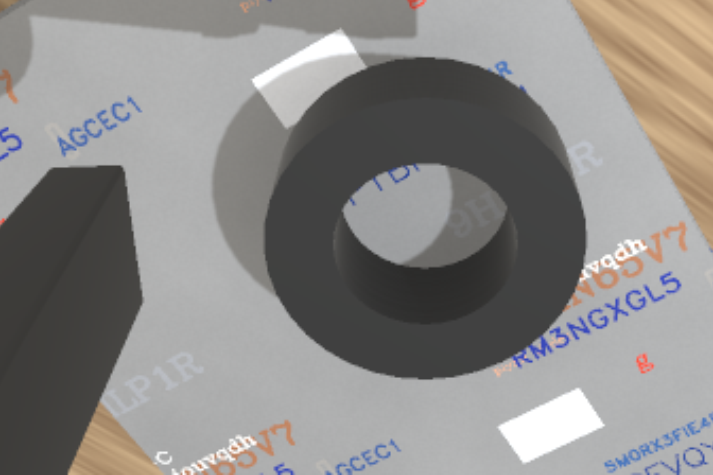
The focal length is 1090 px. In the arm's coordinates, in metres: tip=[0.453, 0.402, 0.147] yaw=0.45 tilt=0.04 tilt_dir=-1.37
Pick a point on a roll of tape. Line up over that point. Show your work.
Roll of tape: pixel (442, 300)
Where the gripper would land: (424, 17)
Offset right in the picture ≈ 0.001 m
Offset up in the picture ≈ -0.051 m
Picture right, in the arm's axes = (cos(yaw), sin(yaw)) = (cos(0.45), sin(0.45)) = (0.900, 0.435)
Picture up, in the arm's axes = (-sin(yaw), cos(yaw)) = (-0.435, 0.900)
Move = offset right × picture right + offset up × picture up = 0.001 × (0.900, 0.435) + (-0.051) × (-0.435, 0.900) = (0.023, -0.045) m
Goal = tip + move = (0.453, 0.402) + (0.023, -0.045) = (0.476, 0.357) m
Length of the move = √(0.023² + (-0.045)²) = 0.051 m
Lined up to begin with (within 0.02 m)? 0.051 ≥ 0.02, so no
